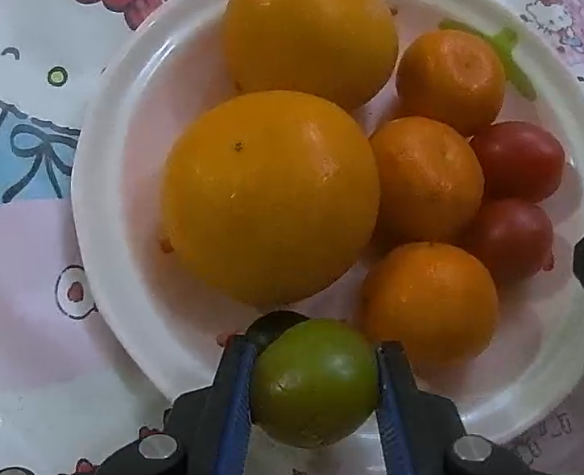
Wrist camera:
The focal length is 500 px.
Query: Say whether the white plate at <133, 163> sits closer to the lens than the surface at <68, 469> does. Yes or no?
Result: no
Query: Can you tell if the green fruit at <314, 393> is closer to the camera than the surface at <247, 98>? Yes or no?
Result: yes
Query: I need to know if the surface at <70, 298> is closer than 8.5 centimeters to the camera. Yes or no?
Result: no
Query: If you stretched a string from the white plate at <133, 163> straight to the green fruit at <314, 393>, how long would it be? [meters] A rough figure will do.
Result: 0.10 meters
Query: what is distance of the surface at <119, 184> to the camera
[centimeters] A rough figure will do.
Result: 15 centimeters
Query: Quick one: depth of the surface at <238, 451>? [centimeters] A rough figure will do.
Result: 9 centimeters
